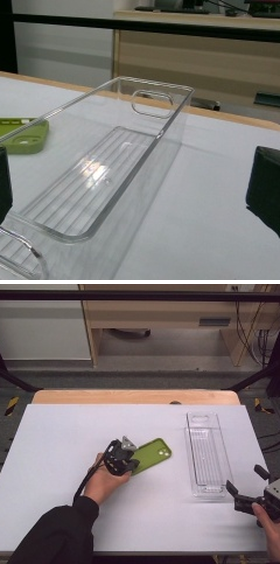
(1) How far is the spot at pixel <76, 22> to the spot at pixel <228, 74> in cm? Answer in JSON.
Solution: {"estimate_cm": 80.6}
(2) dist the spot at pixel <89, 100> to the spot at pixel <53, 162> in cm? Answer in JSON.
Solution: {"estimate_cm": 8.0}
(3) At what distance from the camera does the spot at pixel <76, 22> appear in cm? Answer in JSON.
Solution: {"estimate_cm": 118.5}
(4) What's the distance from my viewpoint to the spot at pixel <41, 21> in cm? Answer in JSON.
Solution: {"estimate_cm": 125.3}
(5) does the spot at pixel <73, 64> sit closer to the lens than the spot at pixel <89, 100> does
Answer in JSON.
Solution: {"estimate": false}
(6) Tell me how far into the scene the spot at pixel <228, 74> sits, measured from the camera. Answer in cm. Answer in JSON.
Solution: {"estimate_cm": 136.7}
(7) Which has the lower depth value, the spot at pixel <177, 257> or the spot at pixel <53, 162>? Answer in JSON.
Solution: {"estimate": "spot at pixel <177, 257>"}
